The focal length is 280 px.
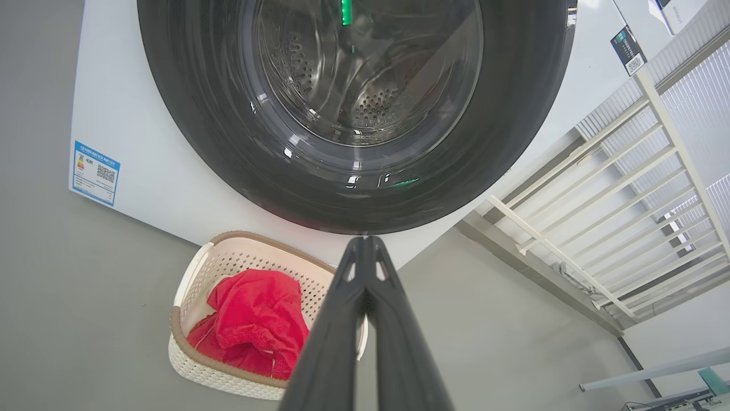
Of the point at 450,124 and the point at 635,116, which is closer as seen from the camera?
the point at 450,124

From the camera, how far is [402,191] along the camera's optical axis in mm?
447

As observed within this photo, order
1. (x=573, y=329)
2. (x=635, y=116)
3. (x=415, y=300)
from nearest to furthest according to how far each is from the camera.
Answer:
(x=415, y=300) < (x=635, y=116) < (x=573, y=329)

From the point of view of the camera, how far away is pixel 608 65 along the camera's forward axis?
36.2 centimetres

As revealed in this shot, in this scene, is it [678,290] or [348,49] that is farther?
[678,290]

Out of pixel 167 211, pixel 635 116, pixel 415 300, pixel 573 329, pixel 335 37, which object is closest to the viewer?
pixel 335 37

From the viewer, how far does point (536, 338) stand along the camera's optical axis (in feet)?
4.53

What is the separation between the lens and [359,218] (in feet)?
1.54

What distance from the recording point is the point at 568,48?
30.7cm

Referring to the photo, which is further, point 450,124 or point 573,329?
point 573,329

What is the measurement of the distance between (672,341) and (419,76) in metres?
3.05

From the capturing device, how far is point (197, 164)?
1.447 ft

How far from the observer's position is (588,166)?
5.145ft

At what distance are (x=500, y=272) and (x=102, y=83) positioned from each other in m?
1.82

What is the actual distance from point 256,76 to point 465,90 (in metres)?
0.29

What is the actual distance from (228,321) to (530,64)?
548mm

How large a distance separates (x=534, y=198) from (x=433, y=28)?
171.8cm

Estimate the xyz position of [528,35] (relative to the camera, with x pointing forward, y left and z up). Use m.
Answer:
(0.311, -0.186, 0.216)

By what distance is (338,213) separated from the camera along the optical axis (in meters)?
0.46

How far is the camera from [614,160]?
1.47m

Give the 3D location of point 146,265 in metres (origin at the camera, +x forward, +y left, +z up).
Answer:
(0.500, 0.411, -0.080)

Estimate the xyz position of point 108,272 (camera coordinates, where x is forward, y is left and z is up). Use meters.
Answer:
(0.456, 0.445, -0.085)

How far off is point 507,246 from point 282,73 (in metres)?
1.81
